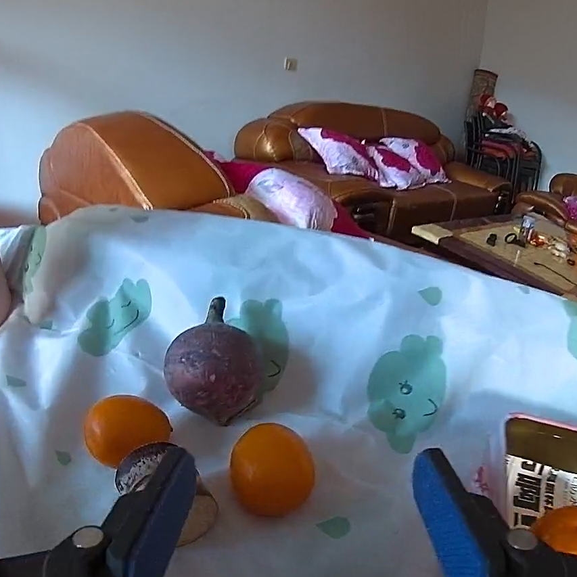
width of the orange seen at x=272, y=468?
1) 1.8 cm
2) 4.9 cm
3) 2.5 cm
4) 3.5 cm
4
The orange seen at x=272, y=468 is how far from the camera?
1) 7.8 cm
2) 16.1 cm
2
